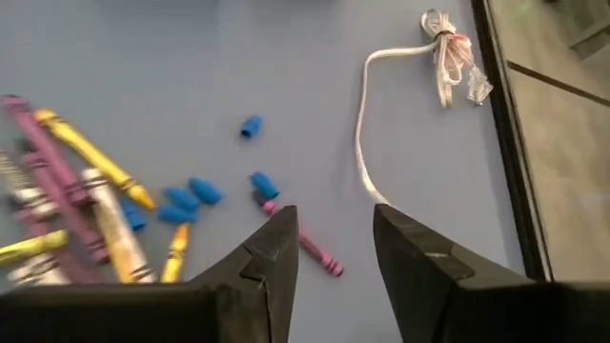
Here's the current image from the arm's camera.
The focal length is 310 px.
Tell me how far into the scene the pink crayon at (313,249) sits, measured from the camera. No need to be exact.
~0.23 meters.

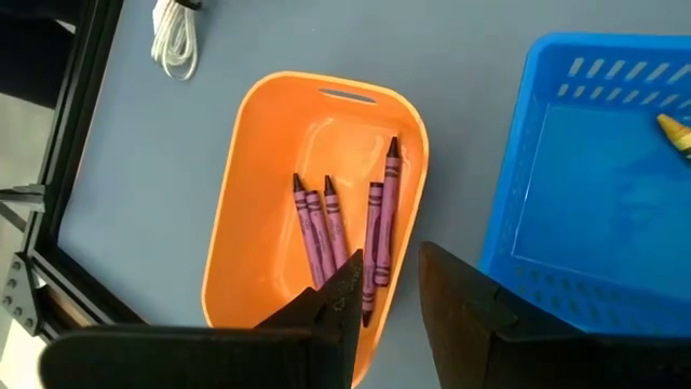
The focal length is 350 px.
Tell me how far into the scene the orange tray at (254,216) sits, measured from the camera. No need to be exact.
~0.22 meters.

